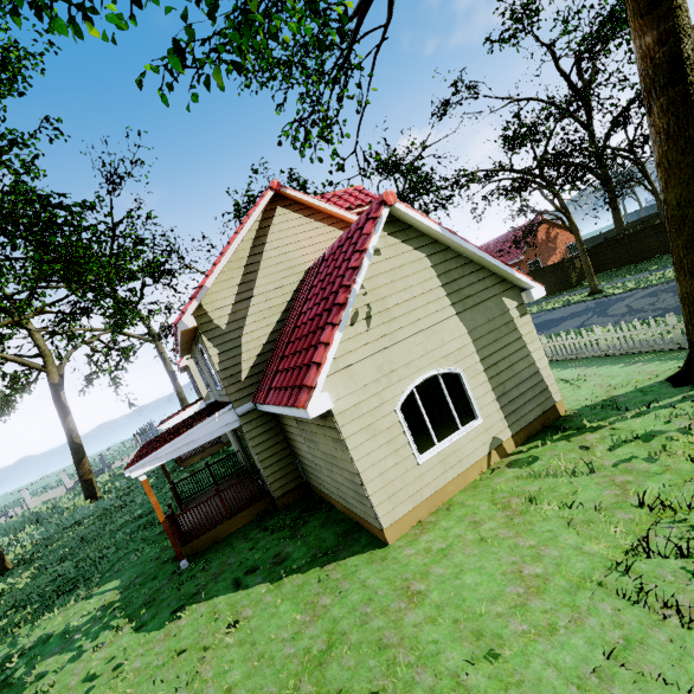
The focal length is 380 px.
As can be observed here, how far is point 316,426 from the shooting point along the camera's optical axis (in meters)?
8.59

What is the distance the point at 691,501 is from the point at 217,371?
1077 centimetres

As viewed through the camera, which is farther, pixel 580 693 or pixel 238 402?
pixel 238 402

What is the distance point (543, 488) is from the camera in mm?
7207

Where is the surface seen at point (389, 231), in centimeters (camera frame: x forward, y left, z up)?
(838, -93, 256)

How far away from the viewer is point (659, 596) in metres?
4.40

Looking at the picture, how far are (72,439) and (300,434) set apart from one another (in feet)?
77.0

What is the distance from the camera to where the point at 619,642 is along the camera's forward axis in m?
4.10

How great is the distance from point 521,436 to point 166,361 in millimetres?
47828

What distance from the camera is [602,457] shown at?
24.1 ft

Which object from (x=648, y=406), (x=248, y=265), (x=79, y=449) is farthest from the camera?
(x=79, y=449)

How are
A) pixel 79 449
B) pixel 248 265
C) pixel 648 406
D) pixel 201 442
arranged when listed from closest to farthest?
pixel 648 406
pixel 201 442
pixel 248 265
pixel 79 449

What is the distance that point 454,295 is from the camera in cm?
891

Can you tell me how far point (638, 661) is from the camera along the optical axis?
152 inches

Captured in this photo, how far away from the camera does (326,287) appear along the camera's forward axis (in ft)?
30.3

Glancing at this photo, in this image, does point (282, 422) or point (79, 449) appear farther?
point (79, 449)

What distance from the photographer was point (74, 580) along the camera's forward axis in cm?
1301

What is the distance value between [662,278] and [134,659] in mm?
27276

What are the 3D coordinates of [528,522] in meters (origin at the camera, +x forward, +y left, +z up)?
(6.47, -3.13, -3.03)

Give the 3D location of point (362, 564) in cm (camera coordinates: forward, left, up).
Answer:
(730, -31, -420)

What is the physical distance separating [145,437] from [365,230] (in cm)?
4973

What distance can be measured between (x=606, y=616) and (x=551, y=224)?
45922mm

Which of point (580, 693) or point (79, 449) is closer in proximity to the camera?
point (580, 693)
